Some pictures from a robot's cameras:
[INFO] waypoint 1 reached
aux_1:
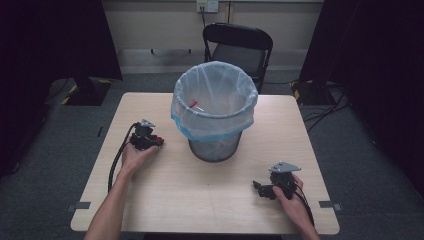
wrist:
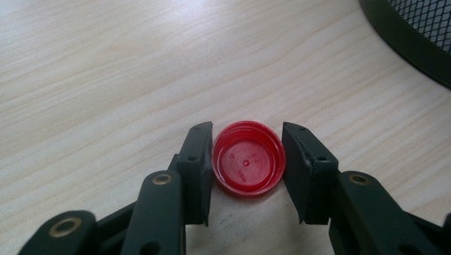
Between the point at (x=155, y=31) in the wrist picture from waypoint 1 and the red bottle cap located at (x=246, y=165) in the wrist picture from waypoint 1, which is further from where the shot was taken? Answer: the point at (x=155, y=31) in the wrist picture from waypoint 1
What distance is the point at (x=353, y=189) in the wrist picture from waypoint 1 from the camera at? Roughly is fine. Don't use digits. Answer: six centimetres
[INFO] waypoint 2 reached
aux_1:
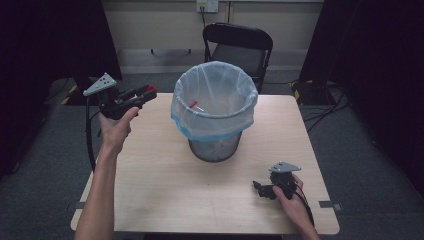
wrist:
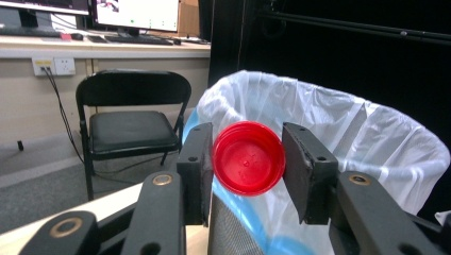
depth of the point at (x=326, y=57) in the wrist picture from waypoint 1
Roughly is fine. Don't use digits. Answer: fourteen centimetres
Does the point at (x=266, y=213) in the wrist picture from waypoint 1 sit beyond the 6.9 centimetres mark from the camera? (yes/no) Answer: yes
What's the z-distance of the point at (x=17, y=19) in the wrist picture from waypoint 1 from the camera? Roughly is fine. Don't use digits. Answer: fifteen centimetres
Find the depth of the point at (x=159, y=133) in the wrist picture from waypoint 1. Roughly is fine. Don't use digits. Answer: twelve centimetres
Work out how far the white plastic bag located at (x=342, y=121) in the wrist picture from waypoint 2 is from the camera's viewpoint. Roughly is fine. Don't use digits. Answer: thirty-three centimetres
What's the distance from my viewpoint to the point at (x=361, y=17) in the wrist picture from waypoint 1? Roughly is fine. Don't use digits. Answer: fifteen centimetres
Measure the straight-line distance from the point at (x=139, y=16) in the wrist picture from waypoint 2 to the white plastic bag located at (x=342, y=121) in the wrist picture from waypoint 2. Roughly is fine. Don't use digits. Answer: one hundred sixty-three centimetres
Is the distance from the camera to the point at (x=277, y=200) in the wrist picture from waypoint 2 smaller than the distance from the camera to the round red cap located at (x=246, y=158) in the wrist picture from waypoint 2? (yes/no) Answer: no
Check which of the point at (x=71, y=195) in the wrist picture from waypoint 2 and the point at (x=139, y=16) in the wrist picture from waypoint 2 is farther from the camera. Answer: the point at (x=139, y=16) in the wrist picture from waypoint 2
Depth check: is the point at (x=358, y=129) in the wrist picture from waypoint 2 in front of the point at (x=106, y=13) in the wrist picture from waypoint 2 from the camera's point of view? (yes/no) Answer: yes
